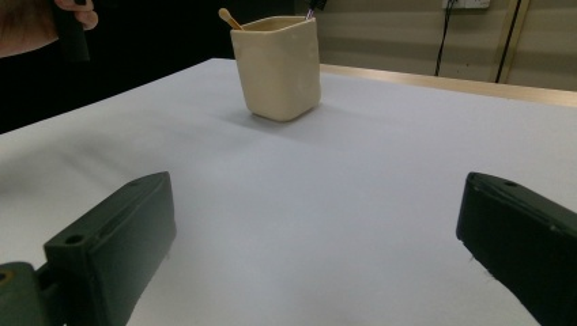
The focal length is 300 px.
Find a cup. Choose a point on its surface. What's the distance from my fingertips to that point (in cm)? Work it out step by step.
Where the fingertips would meet: at (311, 184), depth ≈ 11.2 cm
Cup: at (276, 64), depth ≈ 32.3 cm
Ahead = object depth - fingertip depth = 32.3 - 11.2 = 21.1 cm
Right of the fingertips ≈ -2.1 cm
Down from the fingertips ≈ -11.7 cm
Straight-line distance = √(ahead² + right² + down²) = √(21.1² + (-2.1)² + (-11.7)²) = 24.2 cm
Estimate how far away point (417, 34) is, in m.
1.34
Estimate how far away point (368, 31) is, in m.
1.46
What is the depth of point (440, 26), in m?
1.27
